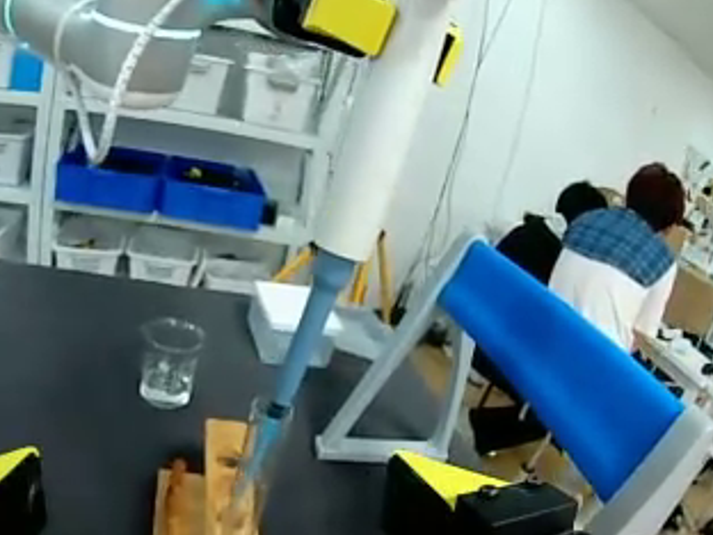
How much distance separates the camera from pixel [551, 142] in m?
Answer:
Estimated at 2.93 m.
How far off is the pipette near [380, 122] from whoever took this picture in m?
Answer:
It's about 0.18 m away.
Using depth, how far is the pipette near [380, 122] from the tube near [236, 520] in m?
Answer:
About 0.22 m, straight-line.
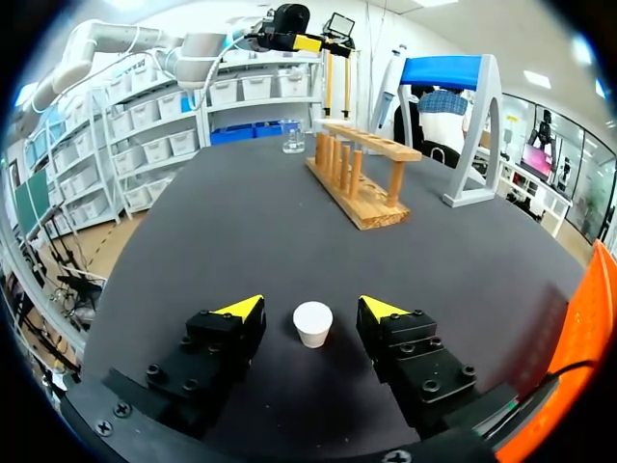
How much distance separates the camera from pixel [318, 287] in m?
Answer:
Estimated at 0.15 m.
How far off is the stopper near [313, 327] from whoever took this picture in m?
Answer:
It's about 0.10 m away.
Using depth, how far is the stopper near [313, 327] from pixel [318, 287] in m?
Answer:
About 0.05 m, straight-line.
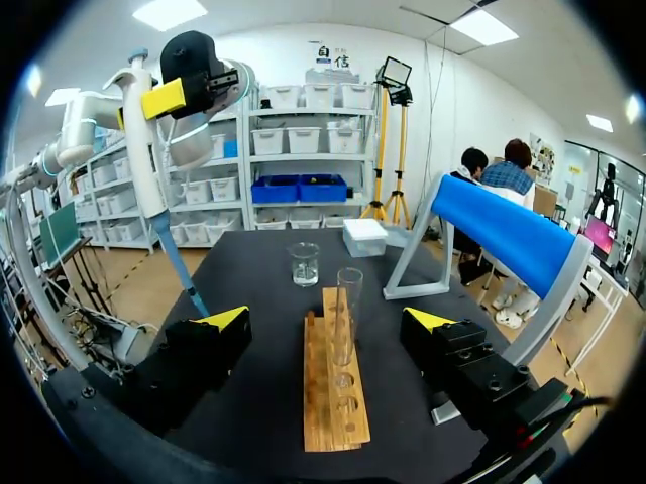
How much distance separates the camera from the test tube near [350, 308] in m?
Answer:
Estimated at 0.17 m.
How far off is pixel [363, 389] from whoever took this picture in m?
Answer:
It's about 0.24 m away.
Using depth, how far is the test tube near [350, 308] from pixel [172, 294] in m?
Answer:
About 1.85 m, straight-line.
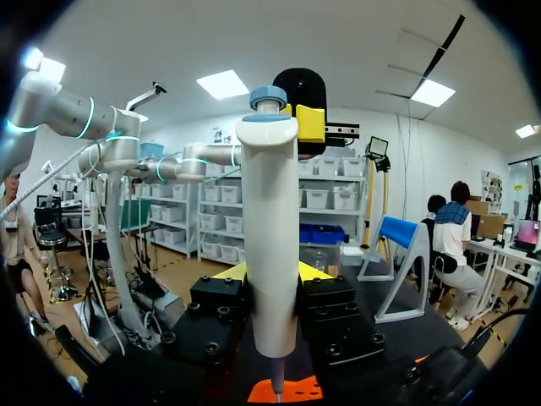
How much distance separates the camera from pixel [300, 176] in m?
Answer:
Estimated at 2.24 m.
How far off is pixel [314, 215] from whoever took this picture in m?
Answer:
It's about 2.71 m away.
Using depth, how far is pixel [230, 73] from pixel [300, 176] in m?
Answer:
About 1.64 m, straight-line.
